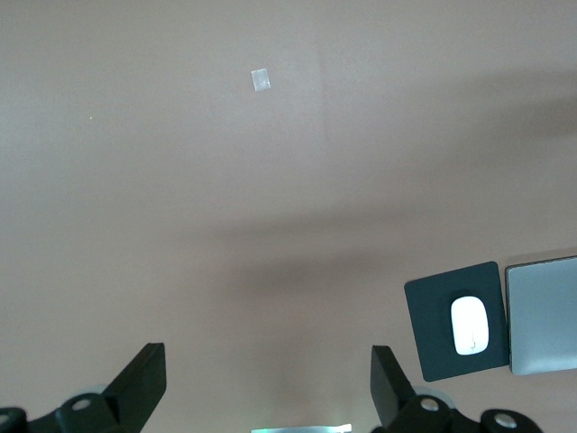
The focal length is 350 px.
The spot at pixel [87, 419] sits 0.10 metres from the camera.
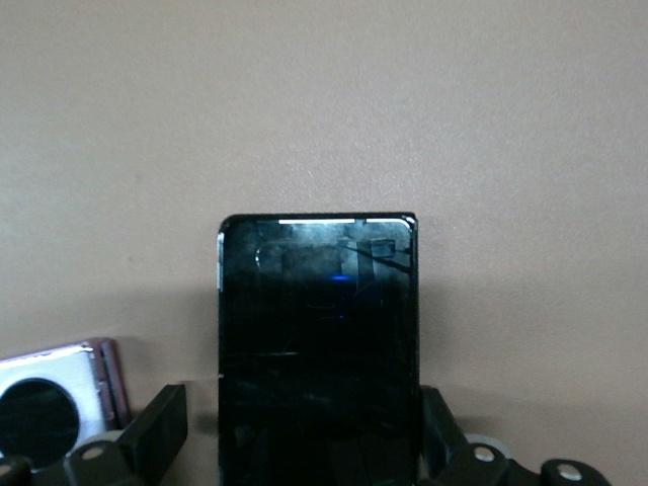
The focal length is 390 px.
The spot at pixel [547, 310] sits 0.14 metres from the camera.
